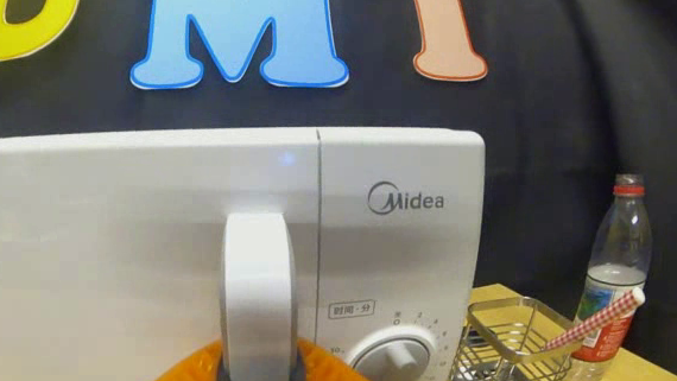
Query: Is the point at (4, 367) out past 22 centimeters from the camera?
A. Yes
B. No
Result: B
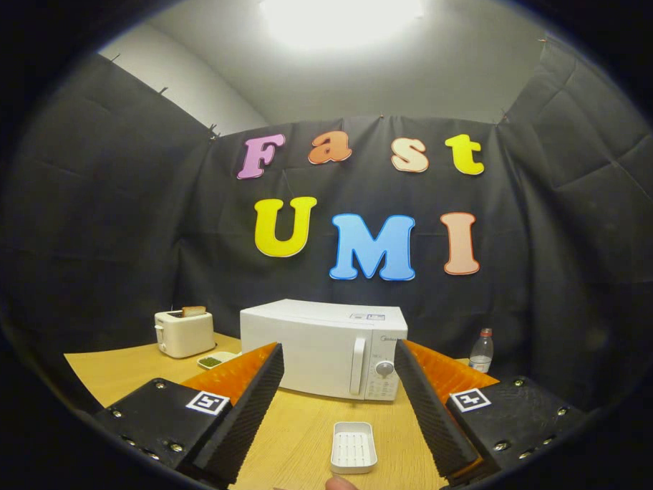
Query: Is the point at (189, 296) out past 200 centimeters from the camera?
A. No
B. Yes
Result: A
